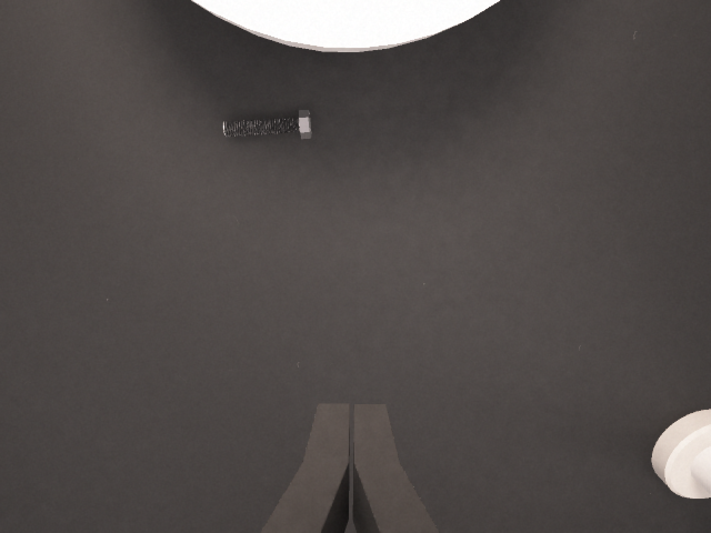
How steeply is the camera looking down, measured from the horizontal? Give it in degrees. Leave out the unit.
70
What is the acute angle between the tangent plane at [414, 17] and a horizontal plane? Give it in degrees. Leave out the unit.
69
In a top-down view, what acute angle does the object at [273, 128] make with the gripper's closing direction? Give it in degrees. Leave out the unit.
4
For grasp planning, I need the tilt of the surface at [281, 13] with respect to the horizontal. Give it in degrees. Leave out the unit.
62
